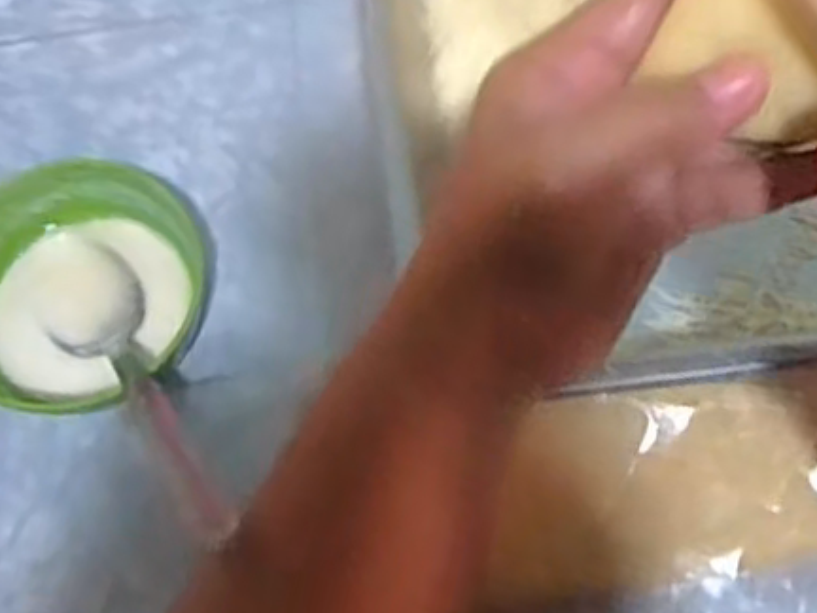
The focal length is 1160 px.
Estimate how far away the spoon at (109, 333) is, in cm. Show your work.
Edge pixels: (53, 239), (231, 536)
Physical size parallel to the image plane ~ 11.8 cm
Size in pixels = sqrt((231 - 53)**2 + (536 - 239)**2) = 346 px
Depth = focal length * physical size / size in pixels = 1160 * 11.8 / 346 = 39.6 cm
